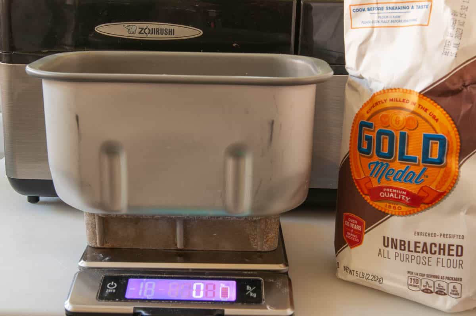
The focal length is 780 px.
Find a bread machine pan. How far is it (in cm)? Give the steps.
Location: (179, 129)
Edges: (45, 125), (309, 134)
Size in the image = √((309 - 45)² + (134 - 125)²) = 264 px
Physical size ≈ 20.4 cm
Distance = focal length · physical size / size in the image = 780 · 20.4 / 264 = 60.3 cm
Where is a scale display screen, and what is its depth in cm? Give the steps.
Location: (181, 290)
Edges: (125, 289), (236, 290)
Size in the image = √((236 - 125)² + (290 - 289)²) = 111 px
Physical size ≈ 8.9 cm
Distance = focal length · physical size / size in the image = 780 · 8.9 / 111 = 62.5 cm
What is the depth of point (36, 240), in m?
0.745
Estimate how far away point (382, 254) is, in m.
0.649
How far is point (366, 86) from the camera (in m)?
0.648
